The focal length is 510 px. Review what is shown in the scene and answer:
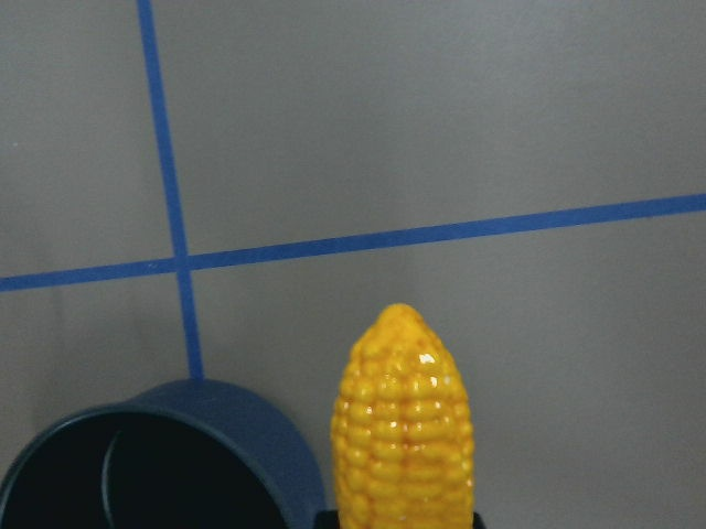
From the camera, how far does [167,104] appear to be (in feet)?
1.105

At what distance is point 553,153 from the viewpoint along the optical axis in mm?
306

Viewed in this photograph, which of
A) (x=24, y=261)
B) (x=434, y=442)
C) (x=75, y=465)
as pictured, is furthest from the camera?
(x=24, y=261)

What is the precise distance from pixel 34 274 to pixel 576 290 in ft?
1.174

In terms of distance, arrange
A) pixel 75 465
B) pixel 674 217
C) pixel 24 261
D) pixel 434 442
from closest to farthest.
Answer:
pixel 434 442, pixel 674 217, pixel 75 465, pixel 24 261

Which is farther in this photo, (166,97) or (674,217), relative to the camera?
(166,97)

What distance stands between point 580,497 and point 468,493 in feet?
0.737

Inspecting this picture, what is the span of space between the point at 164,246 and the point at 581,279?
0.266m

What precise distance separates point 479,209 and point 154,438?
0.849 ft

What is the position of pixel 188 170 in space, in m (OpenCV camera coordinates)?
(-0.109, -0.061, 0.336)

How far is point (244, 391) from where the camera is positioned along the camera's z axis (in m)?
0.330

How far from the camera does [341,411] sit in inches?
5.48

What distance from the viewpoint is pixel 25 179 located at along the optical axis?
351 mm

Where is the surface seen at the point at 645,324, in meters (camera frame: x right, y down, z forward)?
(0.173, 0.037, 0.301)

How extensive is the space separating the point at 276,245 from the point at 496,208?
5.52 inches

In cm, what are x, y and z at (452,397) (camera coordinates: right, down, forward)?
(2.6, 3.5, 13.3)

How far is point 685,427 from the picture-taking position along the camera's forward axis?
300 millimetres

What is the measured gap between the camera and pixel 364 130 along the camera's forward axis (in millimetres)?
320

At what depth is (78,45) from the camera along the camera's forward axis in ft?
1.129

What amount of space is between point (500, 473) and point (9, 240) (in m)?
0.363

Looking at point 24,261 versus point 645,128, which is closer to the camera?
point 645,128

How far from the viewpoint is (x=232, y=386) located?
0.333 meters
